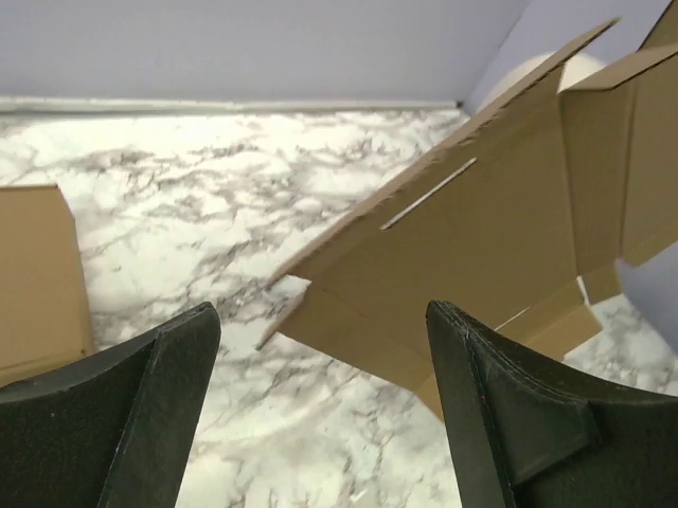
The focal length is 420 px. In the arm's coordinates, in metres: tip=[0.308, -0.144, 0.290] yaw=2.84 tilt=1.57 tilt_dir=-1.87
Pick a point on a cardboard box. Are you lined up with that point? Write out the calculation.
Cardboard box: at (46, 322)
Going straight down, the gripper lands at: (223, 478)
Gap right in the picture ≈ -0.159 m
Gap up in the picture ≈ 0.088 m
Picture right, in the arm's axes = (cos(yaw), sin(yaw)) = (cos(2.84), sin(2.84)) = (-0.955, 0.297)
Picture up, in the arm's axes = (-sin(yaw), cos(yaw)) = (-0.297, -0.955)
Move = gap right × picture right + gap up × picture up = -0.159 × (-0.955, 0.297) + 0.088 × (-0.297, -0.955) = (0.126, -0.131) m
New position = tip + move = (0.308, -0.144) + (0.126, -0.131) = (0.434, -0.275) m
Length of the move = √(0.126² + (-0.131)²) = 0.182 m
Lined up (within 0.02 m)? 0.182 ≥ 0.02, so no
